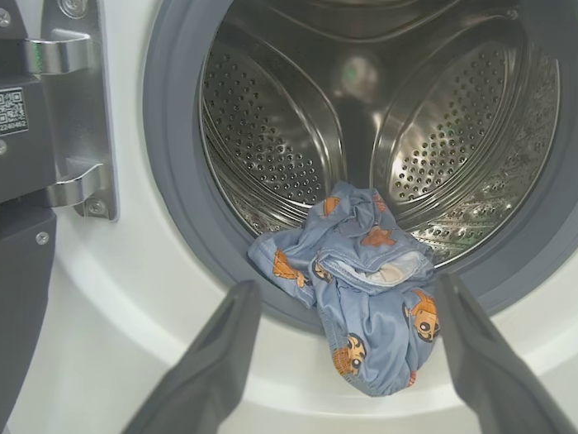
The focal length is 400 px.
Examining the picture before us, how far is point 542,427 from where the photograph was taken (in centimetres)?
5.5

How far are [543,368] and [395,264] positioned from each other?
174 mm

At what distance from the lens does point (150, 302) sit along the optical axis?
0.337 m

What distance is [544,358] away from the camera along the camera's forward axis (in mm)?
340

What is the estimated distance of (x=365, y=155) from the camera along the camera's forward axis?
644mm

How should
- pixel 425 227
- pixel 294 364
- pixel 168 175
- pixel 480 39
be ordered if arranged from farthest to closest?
1. pixel 425 227
2. pixel 480 39
3. pixel 294 364
4. pixel 168 175

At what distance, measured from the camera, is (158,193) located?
296mm

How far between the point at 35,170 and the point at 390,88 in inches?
19.05

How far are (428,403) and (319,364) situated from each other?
11.5cm

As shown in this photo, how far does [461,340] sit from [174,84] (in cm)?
23.5

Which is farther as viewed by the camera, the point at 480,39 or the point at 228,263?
the point at 480,39

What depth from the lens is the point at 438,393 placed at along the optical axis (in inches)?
14.53

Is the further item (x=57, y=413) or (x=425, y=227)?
(x=425, y=227)

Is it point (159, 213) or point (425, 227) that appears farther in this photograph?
point (425, 227)

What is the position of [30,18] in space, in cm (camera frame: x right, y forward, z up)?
(-13.8, 24.3, 10.6)

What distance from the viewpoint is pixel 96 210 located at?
298 millimetres

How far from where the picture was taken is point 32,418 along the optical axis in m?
0.379

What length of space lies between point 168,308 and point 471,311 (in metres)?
0.297

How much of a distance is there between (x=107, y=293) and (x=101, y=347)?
4.7 centimetres

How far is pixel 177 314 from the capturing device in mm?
343

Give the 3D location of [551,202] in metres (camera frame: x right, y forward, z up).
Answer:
(0.219, 0.312, 0.013)

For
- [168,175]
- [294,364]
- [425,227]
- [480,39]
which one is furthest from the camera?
[425,227]

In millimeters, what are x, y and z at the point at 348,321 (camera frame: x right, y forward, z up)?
(43, 300, -79)
